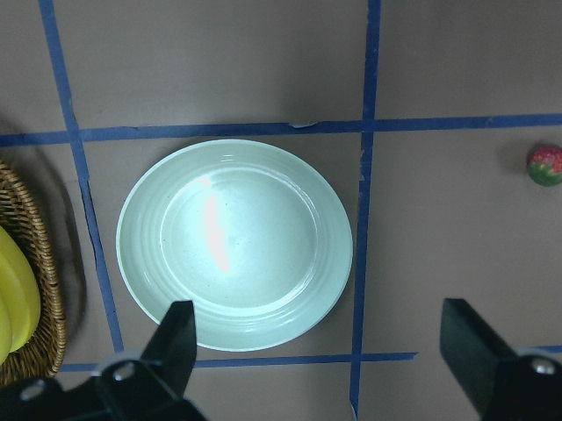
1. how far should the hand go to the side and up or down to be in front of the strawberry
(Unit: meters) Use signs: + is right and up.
(+0.189, +0.042)
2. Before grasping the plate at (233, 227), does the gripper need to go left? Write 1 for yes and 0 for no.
1
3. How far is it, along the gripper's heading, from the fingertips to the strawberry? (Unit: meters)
0.183
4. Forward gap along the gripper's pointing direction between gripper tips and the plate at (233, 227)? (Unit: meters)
0.197
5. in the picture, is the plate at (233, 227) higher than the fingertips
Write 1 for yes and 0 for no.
1
